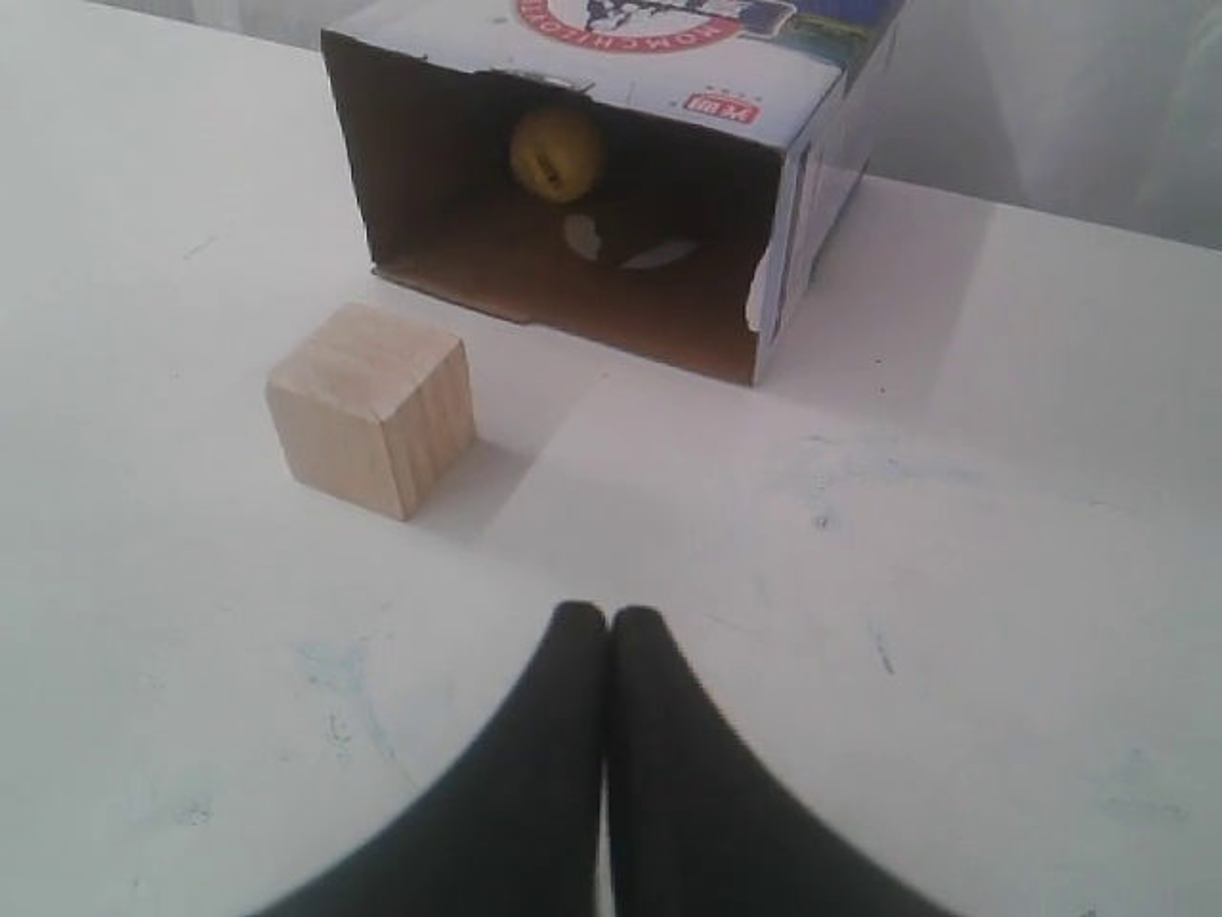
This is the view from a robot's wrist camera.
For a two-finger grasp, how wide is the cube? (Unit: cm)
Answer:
9.4
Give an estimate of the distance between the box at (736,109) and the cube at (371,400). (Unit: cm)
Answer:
20.0
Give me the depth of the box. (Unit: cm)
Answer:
41.2
